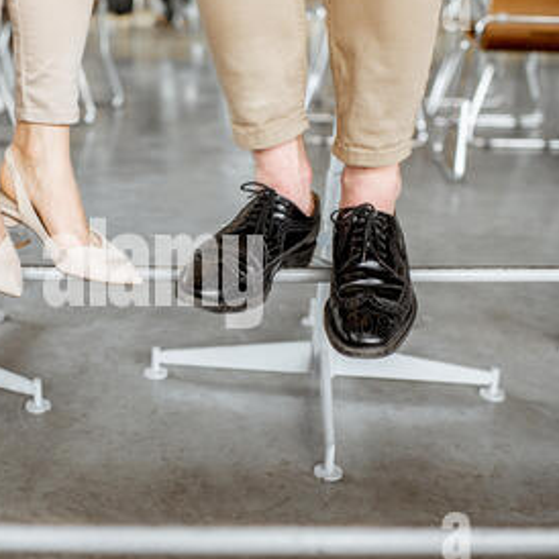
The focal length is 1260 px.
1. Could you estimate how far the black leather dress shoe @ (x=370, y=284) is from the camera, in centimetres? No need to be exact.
approx. 155 centimetres
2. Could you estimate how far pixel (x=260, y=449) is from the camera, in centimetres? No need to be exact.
approx. 171 centimetres
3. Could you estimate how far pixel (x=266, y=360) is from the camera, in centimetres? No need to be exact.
approx. 193 centimetres
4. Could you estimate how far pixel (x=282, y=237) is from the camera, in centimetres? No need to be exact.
approx. 164 centimetres
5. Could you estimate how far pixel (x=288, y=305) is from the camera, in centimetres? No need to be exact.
approx. 226 centimetres
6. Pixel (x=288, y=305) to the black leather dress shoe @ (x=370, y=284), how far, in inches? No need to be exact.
approx. 28 inches
